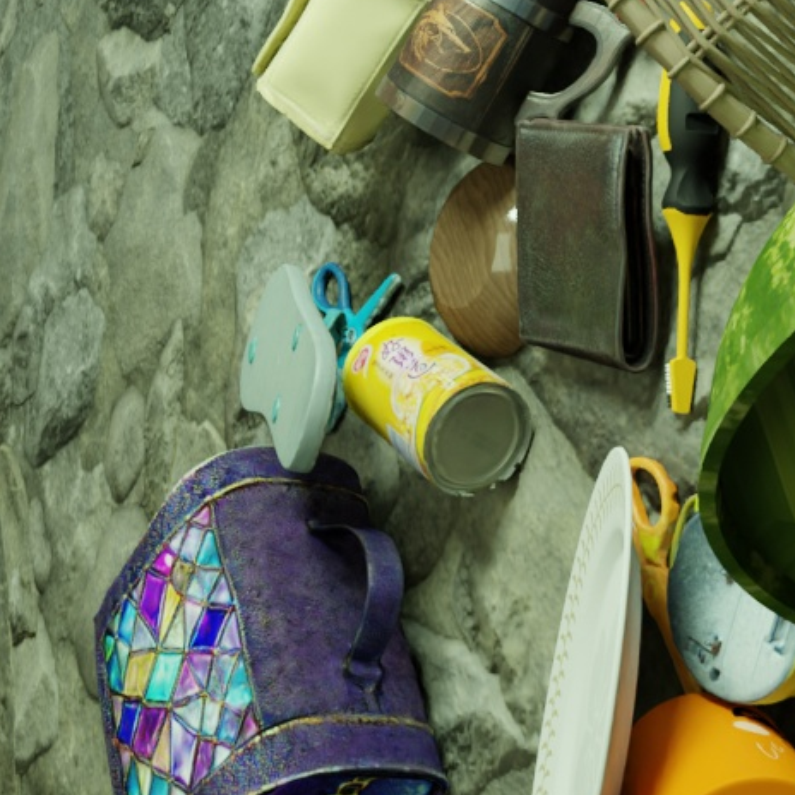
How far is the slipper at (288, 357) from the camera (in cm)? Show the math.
Edges: (288, 264), (288, 471)
Real span across the line of sight ≈ 12.4 cm
Span in the image = 471 - 264 = 207 px
Focal length ≈ 1570 px
Depth = focal length * real span / span in the image = 1570 * 12.4 / 207 = 94.0 cm
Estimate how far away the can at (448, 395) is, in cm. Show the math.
Edges: (358, 338), (514, 473)
Real span across the line of sight ≈ 11.3 cm
Span in the image = sqrt((514 - 358)^2 + (473 - 338)^2) = 206 px
Depth = focal length * real span / span in the image = 1570 * 11.3 / 206 = 86.1 cm
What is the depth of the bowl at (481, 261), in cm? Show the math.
Edges: (479, 163), (487, 360)
Real span across the line of sight ≈ 11.0 cm
Span in the image = sqrt((487 - 479)^2 + (360 - 163)^2) = 197 px
Depth = focal length * real span / span in the image = 1570 * 11.0 / 197 = 87.7 cm
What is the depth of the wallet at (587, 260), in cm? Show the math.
Edges: (587, 122), (587, 360)
Real span across the line of sight ≈ 11.9 cm
Span in the image = 360 - 122 = 238 px
Depth = focal length * real span / span in the image = 1570 * 11.9 / 238 = 78.5 cm
